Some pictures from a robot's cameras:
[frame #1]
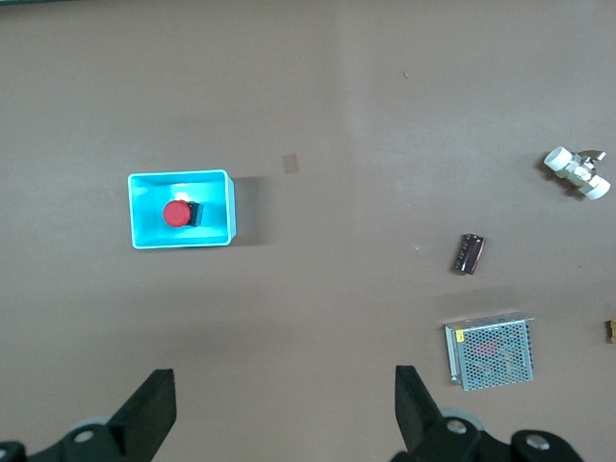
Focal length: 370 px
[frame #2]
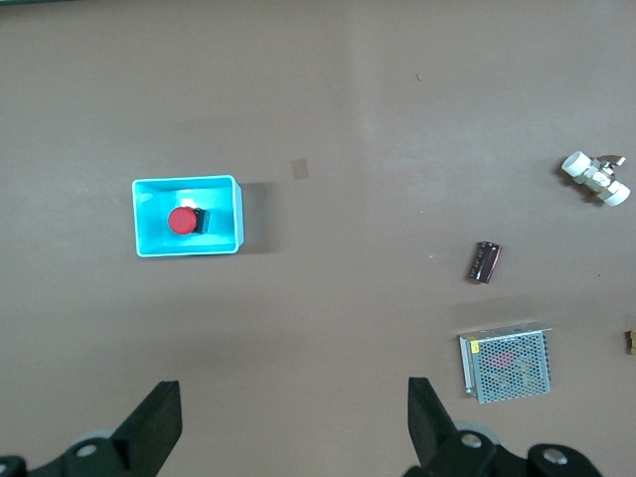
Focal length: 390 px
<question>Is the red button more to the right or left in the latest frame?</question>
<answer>left</answer>
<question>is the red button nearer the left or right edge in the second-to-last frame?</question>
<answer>left</answer>
